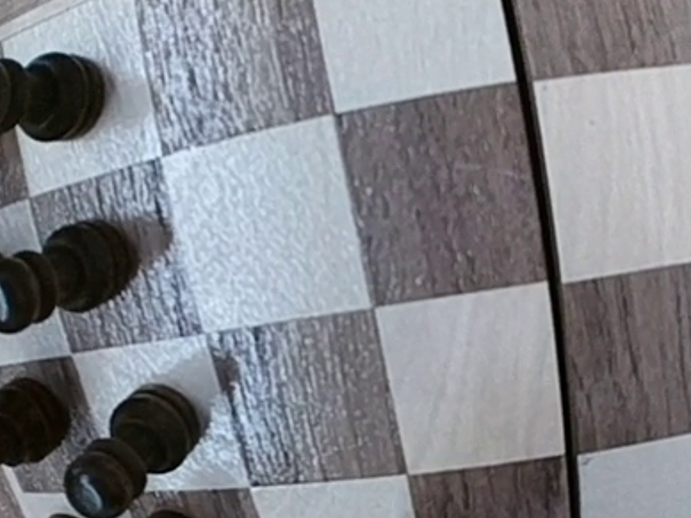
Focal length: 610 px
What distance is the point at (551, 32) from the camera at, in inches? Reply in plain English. Somewhere near 3.2 inches.
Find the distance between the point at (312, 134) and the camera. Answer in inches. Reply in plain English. Roughly 3.6 inches from the viewpoint.
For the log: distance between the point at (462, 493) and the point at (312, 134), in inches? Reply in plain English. I'd say 2.6 inches.
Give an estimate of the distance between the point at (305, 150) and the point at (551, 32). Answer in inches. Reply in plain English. Roughly 1.6 inches in a straight line.
